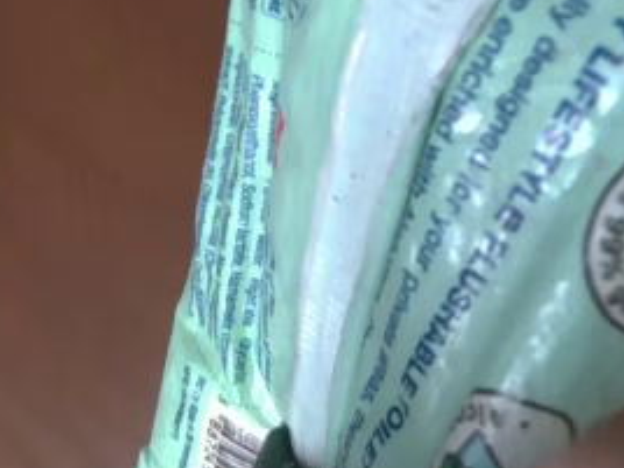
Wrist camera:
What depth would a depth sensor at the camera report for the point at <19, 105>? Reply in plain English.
Measured from the camera, the point at <19, 105> is 21.1 cm away.
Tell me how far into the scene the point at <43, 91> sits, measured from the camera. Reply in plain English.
The distance from the camera to the point at <43, 91> is 20.8 cm.
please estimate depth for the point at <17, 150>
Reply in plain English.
In this image, the depth of the point at <17, 150> is roughly 21.1 cm.
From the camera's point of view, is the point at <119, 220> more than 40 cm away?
No
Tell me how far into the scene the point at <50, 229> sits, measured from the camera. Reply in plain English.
The distance between the lens and the point at <50, 229> is 20.5 cm.
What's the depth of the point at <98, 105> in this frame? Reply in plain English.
The point at <98, 105> is at a depth of 19.9 cm.
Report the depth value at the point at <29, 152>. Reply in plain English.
Seen from the camera, the point at <29, 152> lies at a depth of 20.9 cm.
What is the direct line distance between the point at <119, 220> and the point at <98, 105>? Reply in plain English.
A string stretched from the point at <119, 220> to the point at <98, 105> would measure 3.1 cm.
